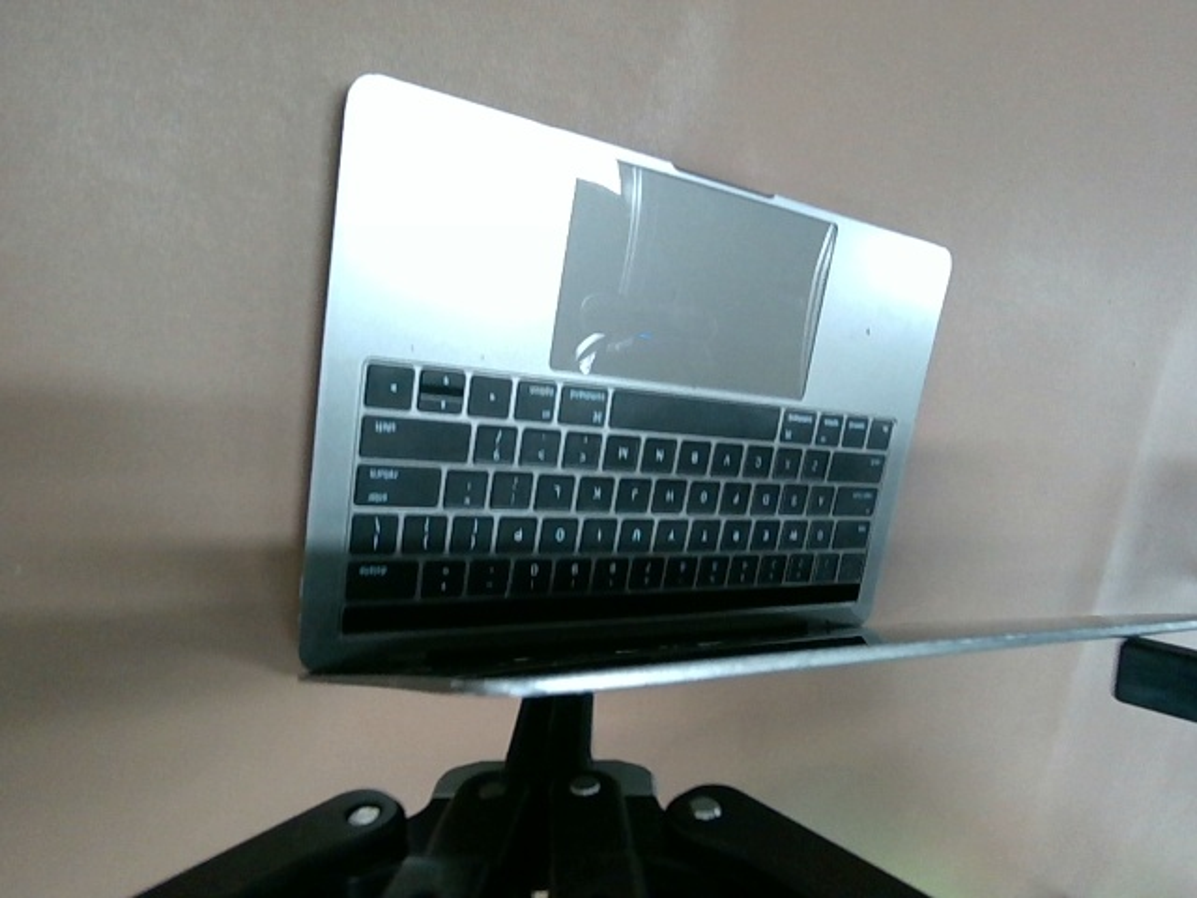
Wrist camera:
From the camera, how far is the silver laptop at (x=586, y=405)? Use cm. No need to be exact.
30 centimetres or so.
